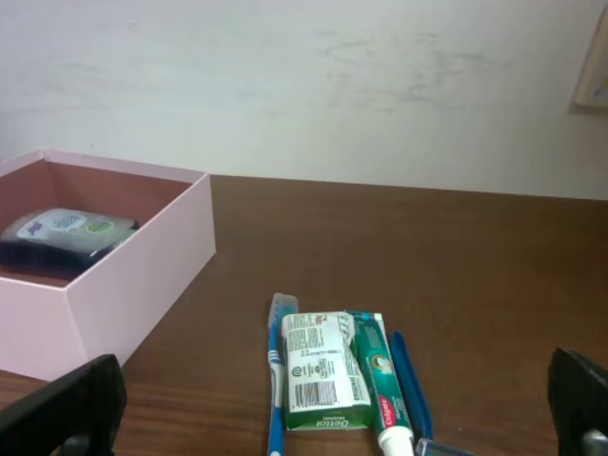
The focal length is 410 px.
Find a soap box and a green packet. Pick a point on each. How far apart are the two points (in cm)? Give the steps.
Soap box: pixel (23, 323), depth: about 25.9 cm
Green packet: pixel (327, 404), depth: about 25.1 cm
Difference across the image: about 19.9 cm
Depth difference = 25.9 - 25.1 = 0.8 cm
Distance = sqrt(difference across the image^2 + depth difference^2) = sqrt(19.9^2 + 0.8^2) = 19.9 cm
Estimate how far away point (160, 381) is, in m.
0.29
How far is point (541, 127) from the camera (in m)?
0.58
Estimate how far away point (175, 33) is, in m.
0.53
